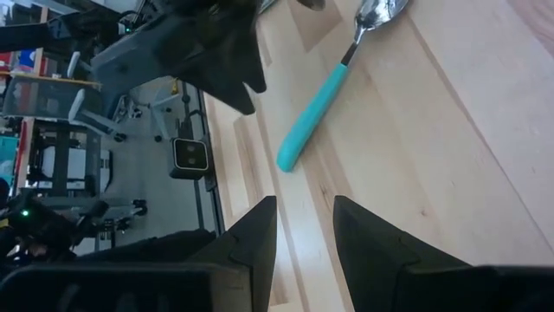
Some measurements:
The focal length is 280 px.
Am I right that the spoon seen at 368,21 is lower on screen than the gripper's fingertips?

No.

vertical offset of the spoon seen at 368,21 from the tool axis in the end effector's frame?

Up 79 millimeters.

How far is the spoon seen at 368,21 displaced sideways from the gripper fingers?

Right 59 millimeters.

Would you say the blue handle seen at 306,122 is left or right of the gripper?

Right.

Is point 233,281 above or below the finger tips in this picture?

Below.

